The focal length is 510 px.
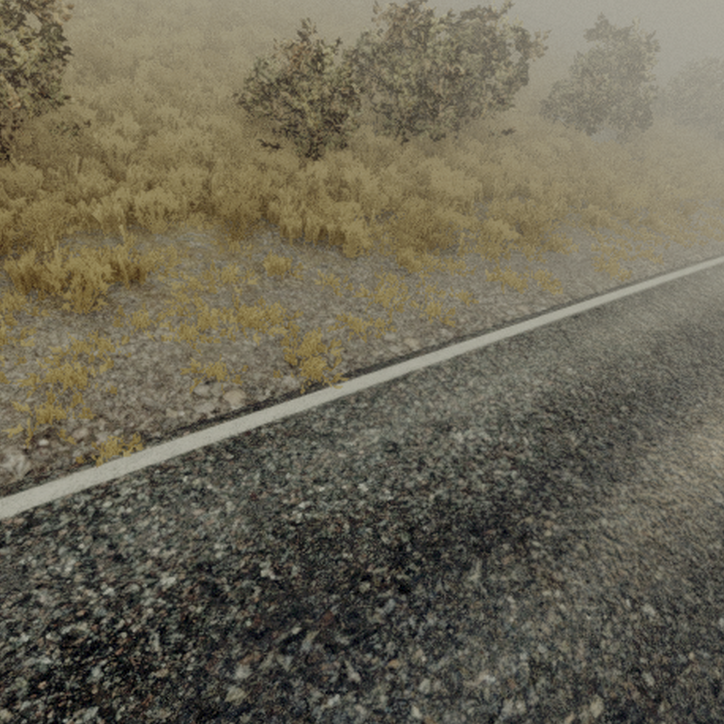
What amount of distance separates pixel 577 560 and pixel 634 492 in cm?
124

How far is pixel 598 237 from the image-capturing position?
10.8 meters

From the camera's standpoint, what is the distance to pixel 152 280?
5834 mm

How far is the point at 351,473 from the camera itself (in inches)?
170

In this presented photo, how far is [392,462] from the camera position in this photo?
178 inches

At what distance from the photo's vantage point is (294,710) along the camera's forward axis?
2939 mm

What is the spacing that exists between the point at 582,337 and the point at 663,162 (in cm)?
1551

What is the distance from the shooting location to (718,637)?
13.0 ft

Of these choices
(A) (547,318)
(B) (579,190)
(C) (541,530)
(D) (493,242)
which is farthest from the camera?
(B) (579,190)

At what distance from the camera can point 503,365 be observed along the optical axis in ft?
19.9

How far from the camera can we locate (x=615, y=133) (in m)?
21.7

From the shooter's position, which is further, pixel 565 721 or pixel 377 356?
pixel 377 356

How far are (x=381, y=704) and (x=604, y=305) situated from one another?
6961 mm

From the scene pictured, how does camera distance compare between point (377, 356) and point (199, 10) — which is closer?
point (377, 356)

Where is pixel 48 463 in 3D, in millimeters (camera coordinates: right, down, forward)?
(-2355, 763, 3893)

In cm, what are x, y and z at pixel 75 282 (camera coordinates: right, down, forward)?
(-269, -75, 483)

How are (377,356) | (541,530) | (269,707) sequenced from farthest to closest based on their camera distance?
(377,356), (541,530), (269,707)

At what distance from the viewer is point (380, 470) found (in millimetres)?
4408

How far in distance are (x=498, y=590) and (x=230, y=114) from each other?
8.67 m

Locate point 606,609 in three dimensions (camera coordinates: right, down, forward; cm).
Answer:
(191, 192, 391)

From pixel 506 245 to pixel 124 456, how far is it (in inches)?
294

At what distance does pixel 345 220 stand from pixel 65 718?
20.5ft

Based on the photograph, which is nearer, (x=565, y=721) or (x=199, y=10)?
(x=565, y=721)
